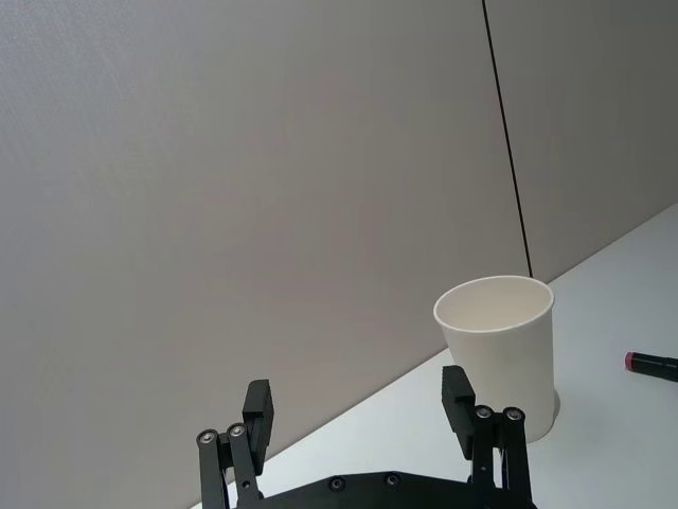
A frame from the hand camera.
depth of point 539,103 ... 48.5 cm.
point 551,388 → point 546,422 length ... 2.9 cm.
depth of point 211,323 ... 34.3 cm.
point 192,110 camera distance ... 31.6 cm.
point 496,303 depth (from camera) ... 34.4 cm.
